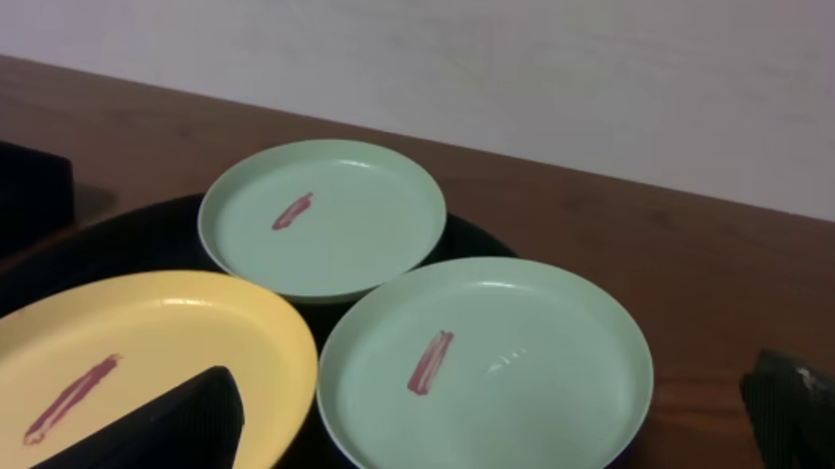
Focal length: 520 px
- Quick one: fingertip distance to the wet yellow plate at pixel (118, 339)? Use inches. Digits only.
= 11.7
- What distance lies between the mint-white plate at pixel (485, 391) and the tips of the gripper? Use inches. Digits only.
= 8.5
